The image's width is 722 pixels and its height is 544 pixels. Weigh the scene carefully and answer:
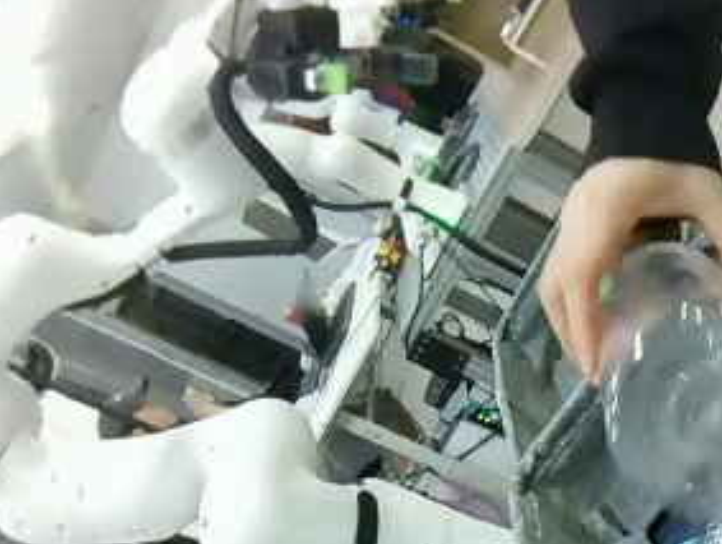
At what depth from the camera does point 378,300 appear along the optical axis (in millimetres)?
2769

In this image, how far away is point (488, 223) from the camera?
2310 mm

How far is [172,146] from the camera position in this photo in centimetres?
93.1

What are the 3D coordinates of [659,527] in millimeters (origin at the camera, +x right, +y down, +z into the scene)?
(193, 165, 565)

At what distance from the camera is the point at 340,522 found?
92.5cm

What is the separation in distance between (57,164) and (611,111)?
4.630 meters

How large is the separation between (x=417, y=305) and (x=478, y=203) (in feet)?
1.093

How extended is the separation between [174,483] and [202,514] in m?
0.043

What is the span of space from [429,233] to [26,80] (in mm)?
2532

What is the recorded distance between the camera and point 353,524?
0.931 meters

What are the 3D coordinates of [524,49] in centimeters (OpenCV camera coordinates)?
(42.4, -60.9, 245.5)

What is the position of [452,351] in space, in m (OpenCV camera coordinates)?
(0.249, 0.214, 2.516)

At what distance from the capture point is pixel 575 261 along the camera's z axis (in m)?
0.458

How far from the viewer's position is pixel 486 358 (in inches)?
98.71

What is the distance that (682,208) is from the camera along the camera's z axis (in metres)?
0.455

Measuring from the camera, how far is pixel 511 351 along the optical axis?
0.872 meters

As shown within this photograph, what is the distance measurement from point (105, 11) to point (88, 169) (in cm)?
95.7
